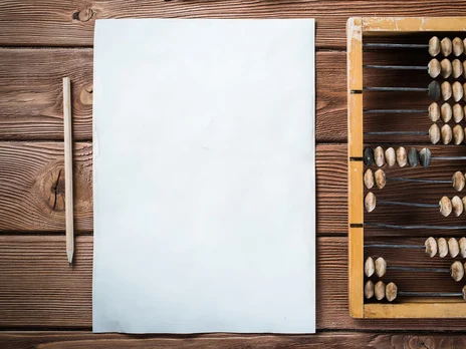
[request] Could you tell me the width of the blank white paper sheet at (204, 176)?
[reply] 20.9 cm
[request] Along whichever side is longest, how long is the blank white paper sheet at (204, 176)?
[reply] 30.0 cm
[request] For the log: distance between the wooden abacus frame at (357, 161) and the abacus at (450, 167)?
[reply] 10.6 cm
